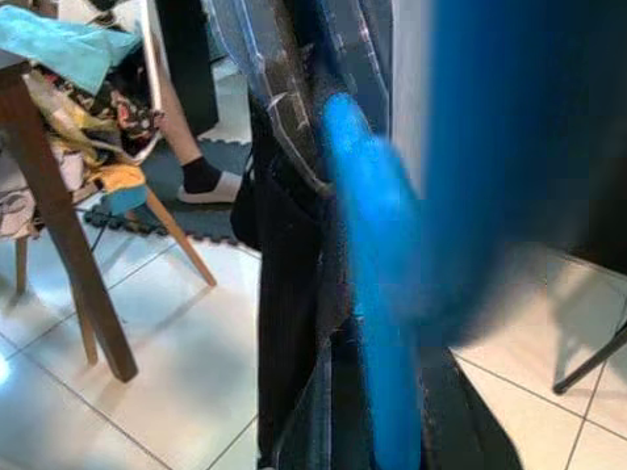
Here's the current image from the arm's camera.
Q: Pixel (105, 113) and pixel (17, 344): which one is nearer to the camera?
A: pixel (105, 113)
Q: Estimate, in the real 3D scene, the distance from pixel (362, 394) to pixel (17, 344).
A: 1409 millimetres
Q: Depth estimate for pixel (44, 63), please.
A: 922 millimetres
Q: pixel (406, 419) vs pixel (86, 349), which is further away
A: pixel (86, 349)
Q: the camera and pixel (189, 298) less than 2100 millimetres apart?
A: yes
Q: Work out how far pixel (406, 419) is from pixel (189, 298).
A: 1374 millimetres
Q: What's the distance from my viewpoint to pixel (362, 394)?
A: 74 millimetres
